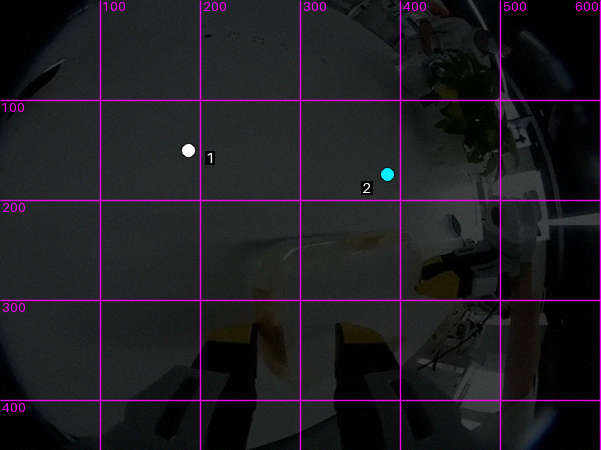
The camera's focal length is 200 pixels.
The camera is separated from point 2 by 30.2 cm.
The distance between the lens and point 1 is 15.2 cm.
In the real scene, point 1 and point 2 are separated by 29.4 cm, point to point.
